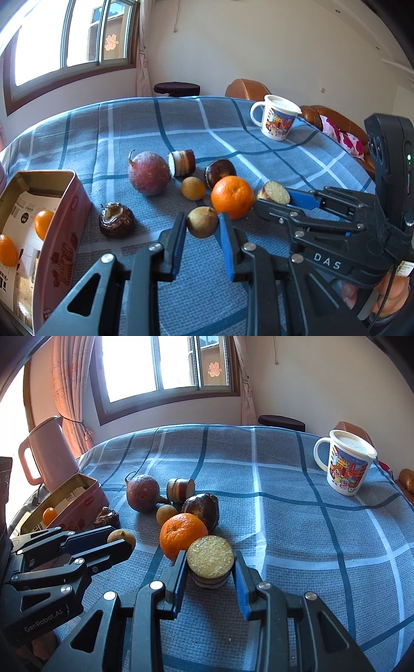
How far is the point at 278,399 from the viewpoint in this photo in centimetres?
167.3

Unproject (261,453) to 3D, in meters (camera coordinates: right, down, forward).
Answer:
(0.105, -0.120, 0.289)

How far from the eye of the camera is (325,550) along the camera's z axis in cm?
14.2

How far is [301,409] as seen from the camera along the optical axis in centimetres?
155.1

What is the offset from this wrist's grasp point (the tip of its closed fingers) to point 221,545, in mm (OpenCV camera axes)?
(8, -14, -18)

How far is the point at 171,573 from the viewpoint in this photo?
89 millimetres

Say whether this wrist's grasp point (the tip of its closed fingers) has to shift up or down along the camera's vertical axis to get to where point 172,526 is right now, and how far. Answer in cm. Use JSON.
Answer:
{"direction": "up", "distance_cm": 2.5}

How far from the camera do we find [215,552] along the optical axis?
10.8 centimetres

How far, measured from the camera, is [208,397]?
1.43 meters

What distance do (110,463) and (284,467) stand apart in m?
0.42

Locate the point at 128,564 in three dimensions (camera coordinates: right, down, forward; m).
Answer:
(-0.087, 0.055, 0.151)

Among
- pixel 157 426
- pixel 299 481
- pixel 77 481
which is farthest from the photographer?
pixel 157 426

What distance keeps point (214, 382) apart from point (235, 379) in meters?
0.35

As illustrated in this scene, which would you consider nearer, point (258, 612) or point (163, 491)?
point (258, 612)

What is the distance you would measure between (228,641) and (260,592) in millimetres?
61

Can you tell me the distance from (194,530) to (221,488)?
11.4cm

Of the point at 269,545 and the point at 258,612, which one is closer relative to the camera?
the point at 258,612

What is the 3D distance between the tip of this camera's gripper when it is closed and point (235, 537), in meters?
0.05

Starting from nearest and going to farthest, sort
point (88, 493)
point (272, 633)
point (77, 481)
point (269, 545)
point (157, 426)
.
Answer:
point (272, 633) < point (269, 545) < point (88, 493) < point (77, 481) < point (157, 426)

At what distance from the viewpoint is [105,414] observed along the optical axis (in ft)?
2.65

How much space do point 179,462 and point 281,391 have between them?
231.9 centimetres

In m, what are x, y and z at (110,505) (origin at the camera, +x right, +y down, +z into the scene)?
(-0.162, -0.015, 0.228)

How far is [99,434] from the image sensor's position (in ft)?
2.80

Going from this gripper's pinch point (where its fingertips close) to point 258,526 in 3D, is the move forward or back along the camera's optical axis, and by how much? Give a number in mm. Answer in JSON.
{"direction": "forward", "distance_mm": 38}

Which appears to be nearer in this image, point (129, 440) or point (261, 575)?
point (261, 575)

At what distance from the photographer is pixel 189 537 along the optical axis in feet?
0.43

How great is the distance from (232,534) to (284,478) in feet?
0.52
